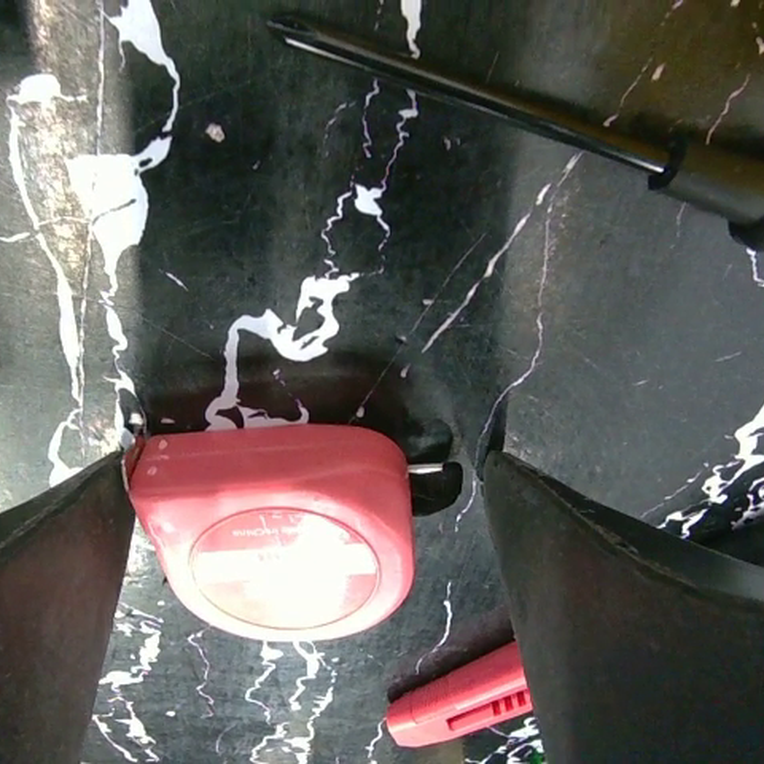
What distance along the pointing axis separates the jaws from the black screwdriver shaft seen at (521, 120)? Answer in a sentence.
I'd say 0.014 meters.

Is the black screwdriver shaft seen at (521, 120) left or right of the gripper, and by how much? Tell me briefly.
Around 0.034 meters right.

Tell the distance of the fingers tips to the red tape measure seen at (274, 534). Tell me briefly.
0.021 meters, roughly.

